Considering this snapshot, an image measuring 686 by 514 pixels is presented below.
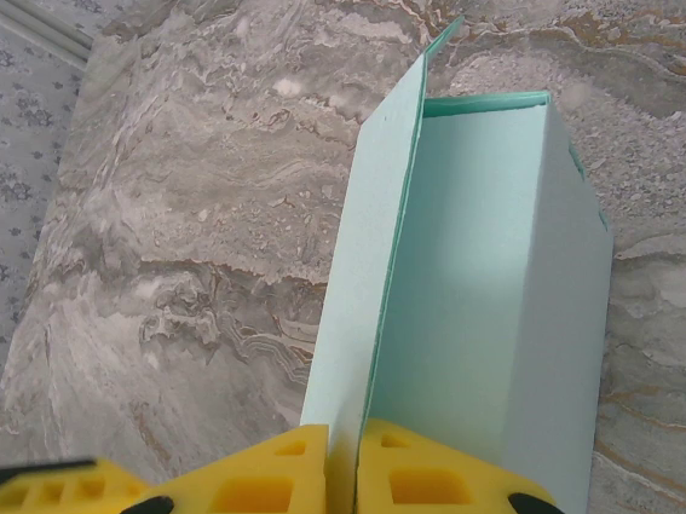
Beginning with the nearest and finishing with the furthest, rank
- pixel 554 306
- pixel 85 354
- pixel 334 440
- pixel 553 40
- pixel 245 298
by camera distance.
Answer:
pixel 334 440 → pixel 554 306 → pixel 553 40 → pixel 245 298 → pixel 85 354

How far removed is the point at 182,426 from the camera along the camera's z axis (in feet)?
1.008

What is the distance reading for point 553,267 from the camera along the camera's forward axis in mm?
107

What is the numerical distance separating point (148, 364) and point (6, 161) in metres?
0.468

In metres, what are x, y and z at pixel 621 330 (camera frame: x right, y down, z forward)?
(0.099, 0.026, 0.168)

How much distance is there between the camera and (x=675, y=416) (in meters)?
0.152

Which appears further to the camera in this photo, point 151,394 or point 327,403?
point 151,394

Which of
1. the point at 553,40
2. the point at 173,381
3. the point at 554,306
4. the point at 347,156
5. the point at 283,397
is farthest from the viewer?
the point at 173,381

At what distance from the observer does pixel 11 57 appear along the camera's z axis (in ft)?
2.149

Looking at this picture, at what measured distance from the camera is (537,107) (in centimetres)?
9.9

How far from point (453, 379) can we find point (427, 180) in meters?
0.042

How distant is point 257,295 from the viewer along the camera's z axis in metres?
0.297

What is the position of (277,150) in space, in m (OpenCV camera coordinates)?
(-0.045, -0.073, 0.325)

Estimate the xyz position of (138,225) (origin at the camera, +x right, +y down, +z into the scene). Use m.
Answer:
(-0.186, -0.029, 0.427)

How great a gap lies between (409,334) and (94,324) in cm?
41.3

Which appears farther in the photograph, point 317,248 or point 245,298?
point 245,298

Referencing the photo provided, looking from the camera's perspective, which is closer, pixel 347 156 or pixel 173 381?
pixel 347 156

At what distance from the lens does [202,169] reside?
0.381 m

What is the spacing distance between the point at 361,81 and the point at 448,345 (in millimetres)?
235

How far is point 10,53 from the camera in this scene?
2.146 ft

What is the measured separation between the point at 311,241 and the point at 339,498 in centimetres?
20.7

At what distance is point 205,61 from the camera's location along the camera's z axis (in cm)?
43.2

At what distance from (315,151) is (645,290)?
0.651 ft
